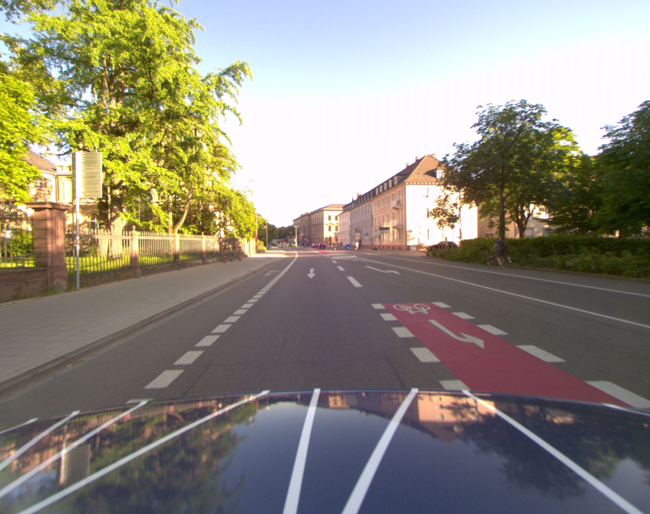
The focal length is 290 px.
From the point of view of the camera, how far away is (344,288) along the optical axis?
415 inches

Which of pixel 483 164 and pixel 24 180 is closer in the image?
pixel 24 180

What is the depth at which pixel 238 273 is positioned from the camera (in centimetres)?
1610

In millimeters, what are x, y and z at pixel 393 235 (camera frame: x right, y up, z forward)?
(12567, 4095, 53944)

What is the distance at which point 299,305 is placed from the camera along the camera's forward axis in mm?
7978

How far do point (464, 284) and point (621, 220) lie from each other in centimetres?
1403

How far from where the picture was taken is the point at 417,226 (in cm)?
4763

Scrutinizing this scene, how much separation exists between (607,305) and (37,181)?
16.0m

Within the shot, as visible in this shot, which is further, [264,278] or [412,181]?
[412,181]

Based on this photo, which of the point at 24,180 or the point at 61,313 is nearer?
the point at 61,313

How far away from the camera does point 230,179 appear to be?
2456 centimetres

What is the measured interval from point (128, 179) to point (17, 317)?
8.09 meters

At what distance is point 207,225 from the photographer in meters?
30.5

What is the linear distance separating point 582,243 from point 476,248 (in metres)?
6.06

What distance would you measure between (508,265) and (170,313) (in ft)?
53.5

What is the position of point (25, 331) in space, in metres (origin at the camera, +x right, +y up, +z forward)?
(-5.79, -1.44, 5.49)

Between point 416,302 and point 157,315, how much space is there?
21.4 ft

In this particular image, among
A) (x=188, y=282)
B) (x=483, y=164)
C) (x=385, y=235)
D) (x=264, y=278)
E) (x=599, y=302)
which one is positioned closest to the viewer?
(x=599, y=302)

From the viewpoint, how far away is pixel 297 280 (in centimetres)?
1325

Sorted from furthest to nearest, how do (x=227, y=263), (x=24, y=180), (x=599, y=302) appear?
(x=227, y=263) > (x=24, y=180) > (x=599, y=302)

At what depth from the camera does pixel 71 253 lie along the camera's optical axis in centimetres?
941

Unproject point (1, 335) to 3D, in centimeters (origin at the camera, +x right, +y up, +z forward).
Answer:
(-595, -144, 522)

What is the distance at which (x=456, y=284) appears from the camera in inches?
415
